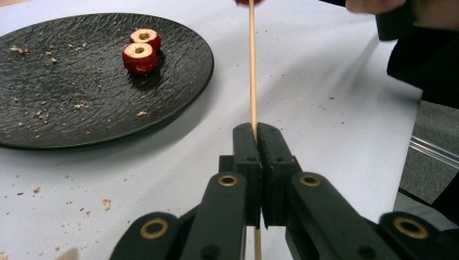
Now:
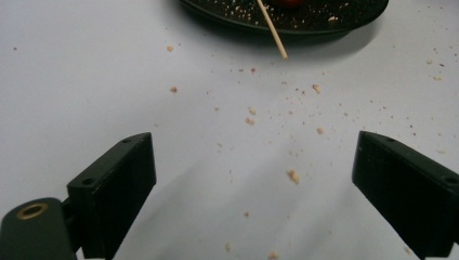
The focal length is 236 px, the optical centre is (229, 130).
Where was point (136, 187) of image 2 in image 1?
on the gripper
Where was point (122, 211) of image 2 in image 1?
on the gripper
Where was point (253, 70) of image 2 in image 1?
[37, 191]
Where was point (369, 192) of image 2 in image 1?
on the gripper
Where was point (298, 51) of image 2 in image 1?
[107, 153]
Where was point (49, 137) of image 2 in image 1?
out of view
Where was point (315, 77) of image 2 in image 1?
[113, 187]
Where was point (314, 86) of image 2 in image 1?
[105, 200]
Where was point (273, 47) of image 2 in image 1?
[78, 152]
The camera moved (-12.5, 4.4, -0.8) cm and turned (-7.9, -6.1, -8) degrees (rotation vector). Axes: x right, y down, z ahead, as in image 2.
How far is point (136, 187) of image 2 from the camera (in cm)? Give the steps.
Same point in image 1: it moves with the camera, so can't triangulate
Estimated depth ≈ 7.9 cm
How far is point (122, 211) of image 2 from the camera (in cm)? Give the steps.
Same point in image 1: it moves with the camera, so can't triangulate
Estimated depth ≈ 7.0 cm
